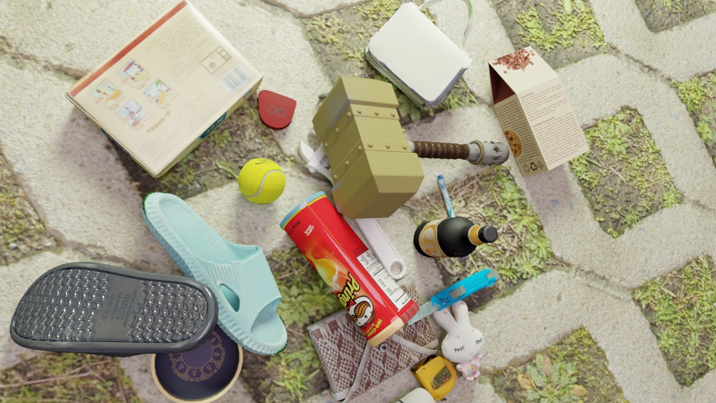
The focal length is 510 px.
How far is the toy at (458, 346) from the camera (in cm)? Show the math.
Opposite edges: (445, 308), (477, 378)
True size across the line of sight ≈ 12.1 cm
Size in pixels = √((477 − 445)² + (378 − 308)²) = 77 px
Depth = focal length × true size ÷ size in pixels = 510 × 12.1 ÷ 77 = 80.1 cm
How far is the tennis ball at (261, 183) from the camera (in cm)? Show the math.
Opposite edges: (237, 180), (285, 180)
True size across the line of sight ≈ 6.8 cm
Size in pixels = 285 − 237 = 48 px
Depth = focal length × true size ÷ size in pixels = 510 × 6.8 ÷ 48 = 72.2 cm
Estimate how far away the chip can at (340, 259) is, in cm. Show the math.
Opposite edges: (298, 204), (398, 330)
True size across the line of sight ≈ 22.6 cm
Size in pixels = √((398 − 298)² + (330 − 204)²) = 161 px
Depth = focal length × true size ÷ size in pixels = 510 × 22.6 ÷ 161 = 71.6 cm
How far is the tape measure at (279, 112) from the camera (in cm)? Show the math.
Opposite edges: (257, 99), (294, 112)
True size across the line of sight ≈ 5.9 cm
Size in pixels = √((294 − 257)² + (112 − 99)²) = 39 px
Depth = focal length × true size ÷ size in pixels = 510 × 5.9 ÷ 39 = 77.2 cm
